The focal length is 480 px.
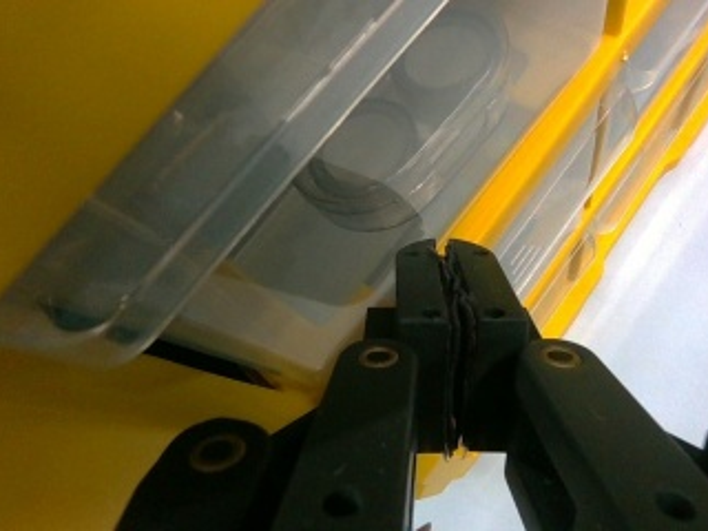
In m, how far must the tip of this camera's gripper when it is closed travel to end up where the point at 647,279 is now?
0.245

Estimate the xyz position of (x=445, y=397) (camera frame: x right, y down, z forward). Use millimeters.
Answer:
(16, 23, 83)

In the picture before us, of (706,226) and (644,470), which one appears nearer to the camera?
(644,470)

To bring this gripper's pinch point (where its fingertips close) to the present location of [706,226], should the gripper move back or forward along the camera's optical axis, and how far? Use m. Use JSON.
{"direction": "forward", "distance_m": 0.177}

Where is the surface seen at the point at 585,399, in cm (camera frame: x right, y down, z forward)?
(3.1, 1.8, 6.2)

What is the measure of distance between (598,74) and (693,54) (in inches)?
5.44

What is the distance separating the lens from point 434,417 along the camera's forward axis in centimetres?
8.3

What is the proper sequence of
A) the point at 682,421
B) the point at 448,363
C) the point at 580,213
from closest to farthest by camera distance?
the point at 448,363
the point at 580,213
the point at 682,421

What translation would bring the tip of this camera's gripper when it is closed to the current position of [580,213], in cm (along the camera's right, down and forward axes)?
(7.4, -2.9, 7.8)

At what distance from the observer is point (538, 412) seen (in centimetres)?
6.5

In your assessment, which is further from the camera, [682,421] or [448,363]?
[682,421]

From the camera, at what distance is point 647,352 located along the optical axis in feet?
0.906

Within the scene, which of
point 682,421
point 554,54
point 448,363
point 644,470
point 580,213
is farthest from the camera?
point 682,421

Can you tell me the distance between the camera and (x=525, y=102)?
0.125 meters

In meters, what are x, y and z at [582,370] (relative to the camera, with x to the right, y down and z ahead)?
(0.034, 0.016, 0.068)

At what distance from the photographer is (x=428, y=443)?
8.4 centimetres

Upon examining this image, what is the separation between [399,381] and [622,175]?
189mm

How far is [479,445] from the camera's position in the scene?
84mm

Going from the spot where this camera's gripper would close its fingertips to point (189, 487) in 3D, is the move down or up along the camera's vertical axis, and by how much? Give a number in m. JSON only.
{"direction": "down", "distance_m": 0.017}

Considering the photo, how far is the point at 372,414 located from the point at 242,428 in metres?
0.017

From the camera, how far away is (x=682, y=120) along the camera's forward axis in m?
0.261

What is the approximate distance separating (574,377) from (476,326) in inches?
0.69

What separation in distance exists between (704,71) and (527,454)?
0.257m

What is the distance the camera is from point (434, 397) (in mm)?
82

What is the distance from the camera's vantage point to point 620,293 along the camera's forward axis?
0.293 meters

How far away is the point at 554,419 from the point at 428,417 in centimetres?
2.7

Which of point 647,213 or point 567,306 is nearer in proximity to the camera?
point 567,306
